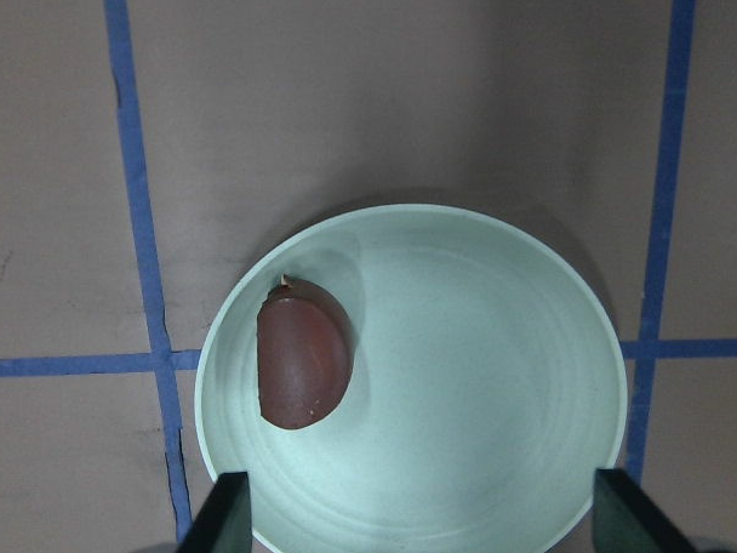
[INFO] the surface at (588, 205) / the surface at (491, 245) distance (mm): 51
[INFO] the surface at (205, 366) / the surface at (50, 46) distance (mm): 155
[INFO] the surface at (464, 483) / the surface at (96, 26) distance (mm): 277
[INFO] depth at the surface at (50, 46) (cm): 25
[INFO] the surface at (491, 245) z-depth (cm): 25
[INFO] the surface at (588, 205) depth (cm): 26
